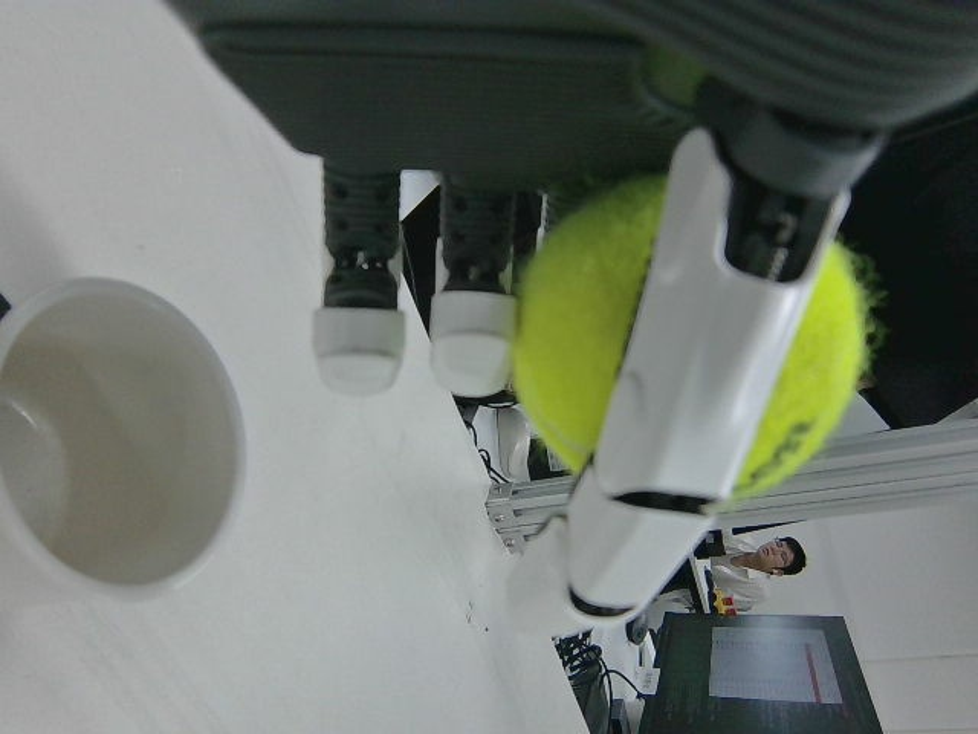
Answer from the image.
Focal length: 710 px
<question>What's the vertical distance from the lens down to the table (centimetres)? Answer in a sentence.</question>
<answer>The camera is 26.6 centimetres above the table.</answer>
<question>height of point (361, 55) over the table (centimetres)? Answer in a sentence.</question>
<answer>Point (361, 55) is 23.4 centimetres above the table.</answer>
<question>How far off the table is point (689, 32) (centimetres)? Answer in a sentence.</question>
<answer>Measured up from the table, point (689, 32) is at 26.7 centimetres.</answer>
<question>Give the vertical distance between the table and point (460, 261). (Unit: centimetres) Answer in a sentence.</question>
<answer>Measured up from the table, point (460, 261) is at 21.6 centimetres.</answer>
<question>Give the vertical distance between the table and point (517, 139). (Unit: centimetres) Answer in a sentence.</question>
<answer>Point (517, 139) is 24.4 centimetres above the table.</answer>
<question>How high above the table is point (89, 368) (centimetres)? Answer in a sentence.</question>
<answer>Measured up from the table, point (89, 368) is at 4.4 centimetres.</answer>
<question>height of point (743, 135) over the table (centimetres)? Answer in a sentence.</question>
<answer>Measured up from the table, point (743, 135) is at 27.0 centimetres.</answer>
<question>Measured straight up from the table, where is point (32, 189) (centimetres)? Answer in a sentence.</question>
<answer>Relative to the table, the height of point (32, 189) is 0.0 centimetres.</answer>
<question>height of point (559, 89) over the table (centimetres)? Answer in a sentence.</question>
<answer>Relative to the table, the height of point (559, 89) is 25.2 centimetres.</answer>
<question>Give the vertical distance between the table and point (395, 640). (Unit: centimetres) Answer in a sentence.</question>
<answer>Point (395, 640) is 0.0 centimetres above the table.</answer>
